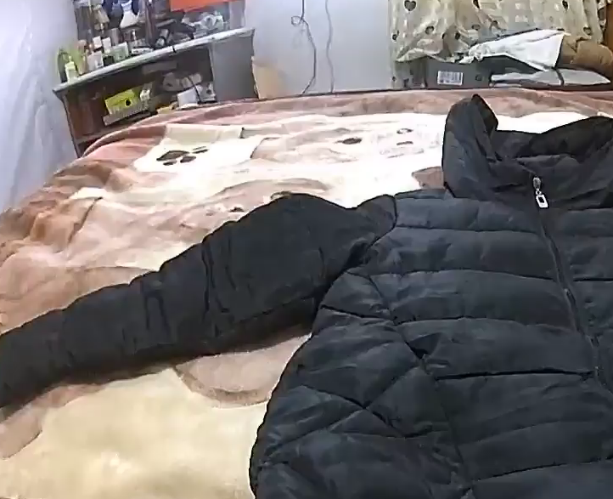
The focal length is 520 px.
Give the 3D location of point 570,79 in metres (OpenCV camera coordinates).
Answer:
(0.876, -0.662, 1.644)

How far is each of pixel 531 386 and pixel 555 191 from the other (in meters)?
0.349

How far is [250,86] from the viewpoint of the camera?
6.956 feet

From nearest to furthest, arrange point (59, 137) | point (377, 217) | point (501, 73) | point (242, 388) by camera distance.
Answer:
point (242, 388), point (377, 217), point (501, 73), point (59, 137)

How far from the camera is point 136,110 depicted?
2.021m

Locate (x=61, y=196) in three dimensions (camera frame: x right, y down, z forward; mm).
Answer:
(-474, -129, 942)

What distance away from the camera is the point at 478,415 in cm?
32.9

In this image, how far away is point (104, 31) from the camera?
2.092 meters

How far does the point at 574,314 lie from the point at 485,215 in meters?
0.175

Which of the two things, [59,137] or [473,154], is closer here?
[473,154]

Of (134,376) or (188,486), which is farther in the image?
(134,376)

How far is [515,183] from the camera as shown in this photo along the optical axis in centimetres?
61.9

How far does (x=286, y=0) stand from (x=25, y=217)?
1636 mm

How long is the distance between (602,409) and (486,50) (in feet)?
5.976

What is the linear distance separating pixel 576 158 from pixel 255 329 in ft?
1.618

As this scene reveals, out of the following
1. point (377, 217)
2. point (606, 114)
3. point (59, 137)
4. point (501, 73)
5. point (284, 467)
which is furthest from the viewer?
point (59, 137)

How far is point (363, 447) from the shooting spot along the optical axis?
0.305 m

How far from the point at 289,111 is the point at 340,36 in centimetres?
99.6

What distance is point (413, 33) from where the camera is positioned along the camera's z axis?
194.4 centimetres

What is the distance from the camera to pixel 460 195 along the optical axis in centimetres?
62.8

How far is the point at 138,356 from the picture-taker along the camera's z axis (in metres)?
0.491

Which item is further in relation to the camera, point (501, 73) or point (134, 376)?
point (501, 73)

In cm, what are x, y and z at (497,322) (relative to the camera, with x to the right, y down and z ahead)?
(15.7, 5.7, 40.9)
